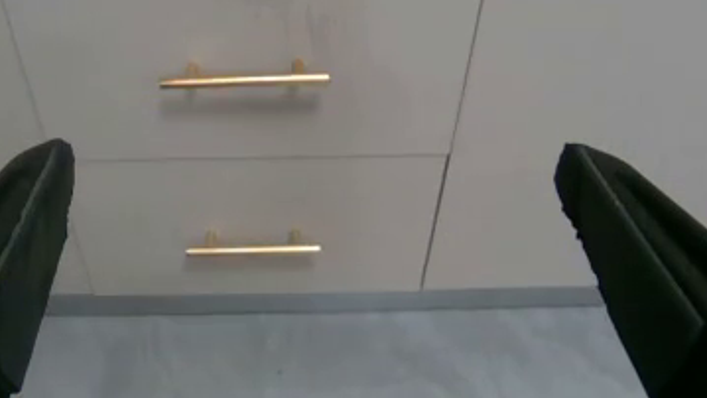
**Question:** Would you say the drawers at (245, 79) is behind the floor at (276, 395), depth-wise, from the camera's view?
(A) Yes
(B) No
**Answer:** (B) No

